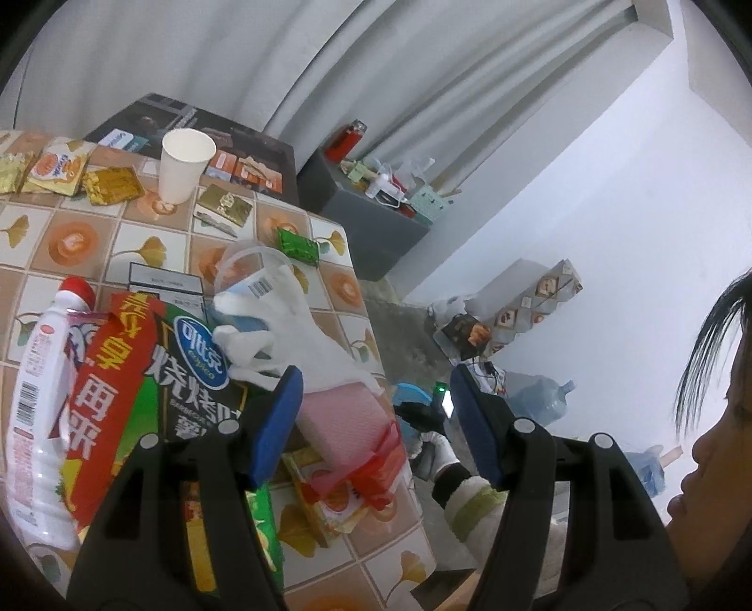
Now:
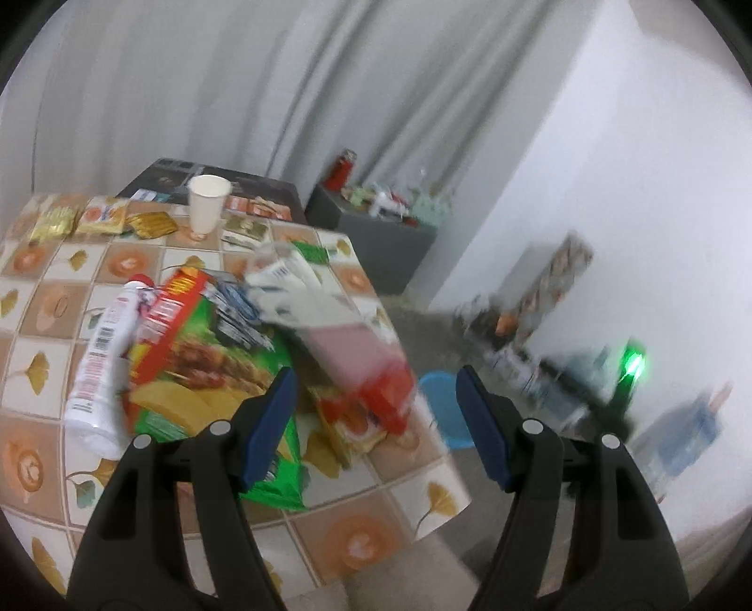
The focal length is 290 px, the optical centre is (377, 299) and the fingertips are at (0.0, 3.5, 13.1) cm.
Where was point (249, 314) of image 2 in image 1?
[214, 368]
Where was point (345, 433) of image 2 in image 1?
[325, 514]
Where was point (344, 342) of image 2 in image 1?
[336, 410]
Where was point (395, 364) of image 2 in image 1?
[392, 436]
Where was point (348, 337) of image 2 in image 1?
[341, 401]
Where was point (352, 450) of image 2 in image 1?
[333, 533]
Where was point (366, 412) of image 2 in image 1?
[349, 488]
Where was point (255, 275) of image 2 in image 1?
[228, 291]
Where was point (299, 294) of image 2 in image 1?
[283, 331]
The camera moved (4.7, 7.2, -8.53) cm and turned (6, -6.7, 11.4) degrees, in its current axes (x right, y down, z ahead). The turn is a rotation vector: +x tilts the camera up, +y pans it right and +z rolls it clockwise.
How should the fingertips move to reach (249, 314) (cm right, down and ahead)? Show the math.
Match in image 1: (214, 368)
Lens distortion: too large to triangulate
Estimated depth ≈ 25.8 cm
Right of the camera ≈ -12.3 cm
Down from the camera ≈ 1.4 cm
Offset = (right, down, depth) − fingertips = (-12.3, 1.4, 25.8) − (0.0, 3.5, 13.1) = (-12.3, -2.1, 12.7) cm
Between the fingers? no
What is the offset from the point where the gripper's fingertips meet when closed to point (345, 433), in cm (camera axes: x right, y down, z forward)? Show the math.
Match in image 1: (325, 514)
Lens distortion: too large to triangulate
Estimated depth ≈ 25.6 cm
Right of the camera ≈ -3.1 cm
Down from the camera ≈ 12.9 cm
Offset = (right, down, depth) − fingertips = (-3.1, 12.9, 25.6) − (0.0, 3.5, 13.1) = (-3.1, 9.4, 12.5) cm
Between the fingers? no
